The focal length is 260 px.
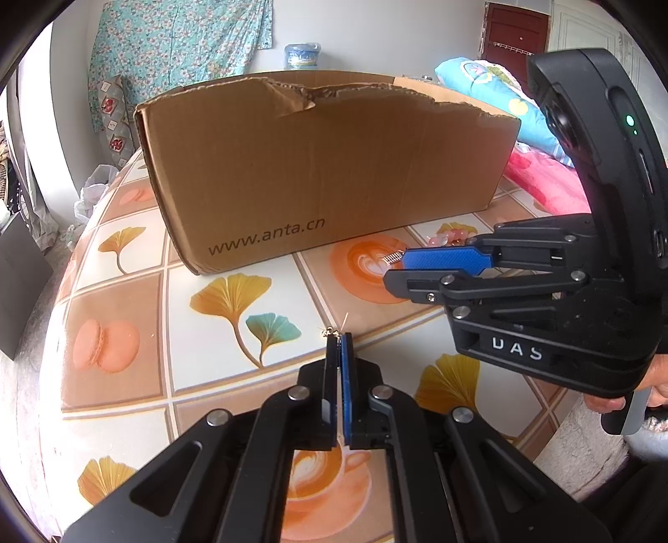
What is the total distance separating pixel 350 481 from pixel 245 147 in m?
0.160

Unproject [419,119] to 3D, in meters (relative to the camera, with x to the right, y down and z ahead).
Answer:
(0.053, -0.101, 0.131)

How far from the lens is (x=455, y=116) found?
0.136m

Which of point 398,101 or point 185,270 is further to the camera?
point 185,270

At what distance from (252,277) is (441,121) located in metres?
0.163

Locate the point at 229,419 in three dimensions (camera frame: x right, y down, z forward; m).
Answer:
(-0.031, 0.041, 0.064)

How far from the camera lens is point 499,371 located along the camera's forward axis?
0.124 metres

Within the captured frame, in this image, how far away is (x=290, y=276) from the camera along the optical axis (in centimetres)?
16.2

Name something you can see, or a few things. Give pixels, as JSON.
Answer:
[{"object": "small gold charm", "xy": [329, 332]}]

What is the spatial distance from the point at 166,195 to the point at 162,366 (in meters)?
0.090

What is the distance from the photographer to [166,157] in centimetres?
9.1

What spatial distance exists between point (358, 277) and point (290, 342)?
62mm

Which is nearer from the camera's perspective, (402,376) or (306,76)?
(402,376)

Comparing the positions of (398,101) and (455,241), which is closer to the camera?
(398,101)

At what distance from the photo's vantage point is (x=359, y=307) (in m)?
0.150

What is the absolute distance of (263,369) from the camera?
4.71 inches

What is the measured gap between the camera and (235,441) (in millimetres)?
62

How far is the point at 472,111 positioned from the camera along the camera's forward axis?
137 millimetres
